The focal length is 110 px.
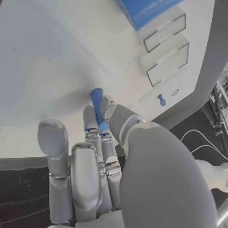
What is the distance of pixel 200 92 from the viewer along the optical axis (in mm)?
342

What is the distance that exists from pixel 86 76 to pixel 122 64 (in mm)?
47

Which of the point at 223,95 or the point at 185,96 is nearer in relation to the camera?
the point at 185,96

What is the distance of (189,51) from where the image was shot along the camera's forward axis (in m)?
0.150

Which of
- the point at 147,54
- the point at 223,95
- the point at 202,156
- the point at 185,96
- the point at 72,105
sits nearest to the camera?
the point at 147,54

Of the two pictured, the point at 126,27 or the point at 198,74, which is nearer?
the point at 126,27

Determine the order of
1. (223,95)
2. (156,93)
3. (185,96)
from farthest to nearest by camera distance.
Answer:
1. (223,95)
2. (185,96)
3. (156,93)

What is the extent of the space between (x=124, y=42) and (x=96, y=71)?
42 millimetres

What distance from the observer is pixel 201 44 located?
0.474 feet

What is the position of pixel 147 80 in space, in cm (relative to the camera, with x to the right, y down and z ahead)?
(5.5, -4.8, 18.1)

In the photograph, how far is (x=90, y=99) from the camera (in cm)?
16.6

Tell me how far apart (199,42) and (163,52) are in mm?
91

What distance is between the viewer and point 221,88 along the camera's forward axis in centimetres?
190.2

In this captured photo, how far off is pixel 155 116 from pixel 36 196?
2.580 feet

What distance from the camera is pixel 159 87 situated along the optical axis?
0.683 feet

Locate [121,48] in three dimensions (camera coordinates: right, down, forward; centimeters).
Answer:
(0.7, -6.1, 12.1)

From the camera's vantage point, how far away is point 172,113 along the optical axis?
0.407 metres

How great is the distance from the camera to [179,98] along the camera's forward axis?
0.305 meters

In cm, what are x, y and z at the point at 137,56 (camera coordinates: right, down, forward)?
(2.8, -6.1, 13.7)

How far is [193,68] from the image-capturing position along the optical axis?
19.8 cm

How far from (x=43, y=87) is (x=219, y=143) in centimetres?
91.0

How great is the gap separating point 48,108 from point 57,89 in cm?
3.0
